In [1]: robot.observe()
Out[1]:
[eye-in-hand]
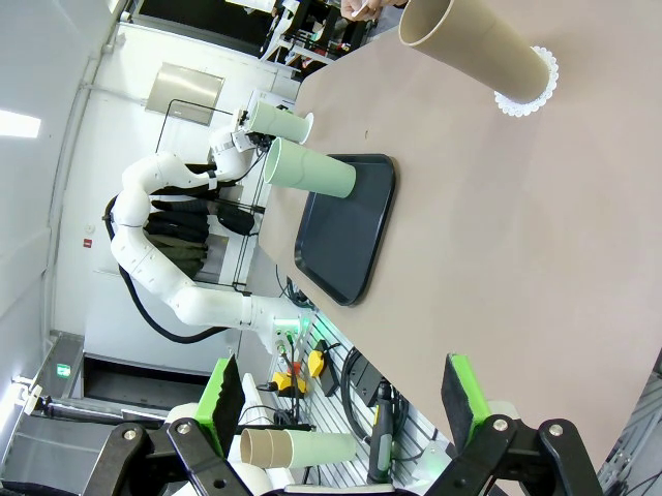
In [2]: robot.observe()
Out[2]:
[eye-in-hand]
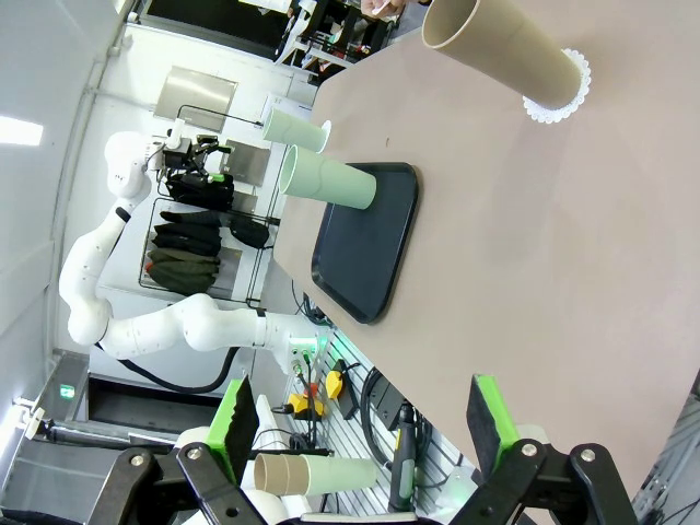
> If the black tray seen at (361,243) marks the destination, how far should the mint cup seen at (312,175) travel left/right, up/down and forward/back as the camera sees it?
Right 82 millimeters, down 104 millimeters and forward 82 millimeters.
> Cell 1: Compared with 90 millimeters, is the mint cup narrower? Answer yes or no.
Yes.
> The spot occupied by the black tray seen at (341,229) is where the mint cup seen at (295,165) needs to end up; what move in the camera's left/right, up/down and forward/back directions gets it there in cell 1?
Right 82 millimeters, down 105 millimeters and forward 82 millimeters.
